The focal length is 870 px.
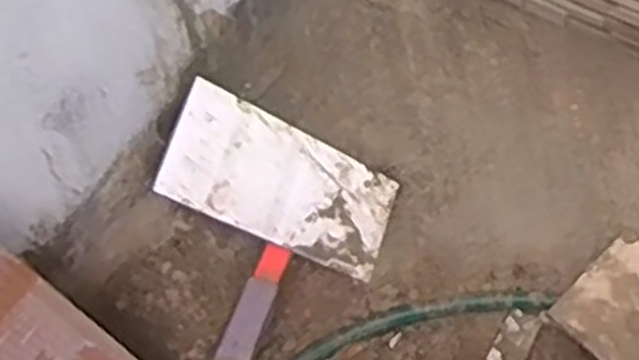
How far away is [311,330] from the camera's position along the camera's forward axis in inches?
33.88

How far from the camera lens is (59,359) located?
683mm

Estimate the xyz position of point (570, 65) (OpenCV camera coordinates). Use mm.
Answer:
(276, -125, 922)

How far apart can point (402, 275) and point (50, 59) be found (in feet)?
1.341

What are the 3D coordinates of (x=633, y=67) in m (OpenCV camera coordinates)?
(0.334, -0.120, 0.888)

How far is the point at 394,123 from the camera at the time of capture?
0.967 meters

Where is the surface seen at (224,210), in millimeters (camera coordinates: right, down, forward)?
(-82, 27, 798)

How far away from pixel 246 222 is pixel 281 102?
0.160 meters

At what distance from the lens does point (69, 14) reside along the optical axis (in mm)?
623

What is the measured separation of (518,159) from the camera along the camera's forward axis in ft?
3.048

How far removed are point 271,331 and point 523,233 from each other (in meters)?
0.274

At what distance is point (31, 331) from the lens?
25.87 inches

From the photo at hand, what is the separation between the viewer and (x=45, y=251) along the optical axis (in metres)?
0.734

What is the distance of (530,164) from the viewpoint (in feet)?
3.034

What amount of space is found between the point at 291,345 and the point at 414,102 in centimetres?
30.7

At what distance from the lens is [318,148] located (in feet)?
2.792
